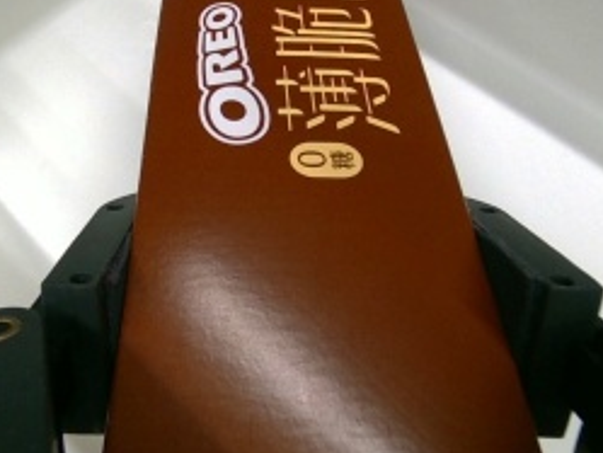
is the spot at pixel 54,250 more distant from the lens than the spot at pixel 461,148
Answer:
Nope.
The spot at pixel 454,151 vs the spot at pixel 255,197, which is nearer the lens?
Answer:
Should be the spot at pixel 255,197.
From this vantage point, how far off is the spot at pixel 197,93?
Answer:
Estimated at 10.2 cm.
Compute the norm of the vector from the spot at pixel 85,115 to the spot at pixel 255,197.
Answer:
The distance is about 12.5 cm.
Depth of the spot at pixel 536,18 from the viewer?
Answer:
Around 19.0 cm.
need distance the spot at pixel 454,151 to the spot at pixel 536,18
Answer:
About 5.4 cm.
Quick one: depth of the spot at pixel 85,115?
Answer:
Approximately 18.5 cm.
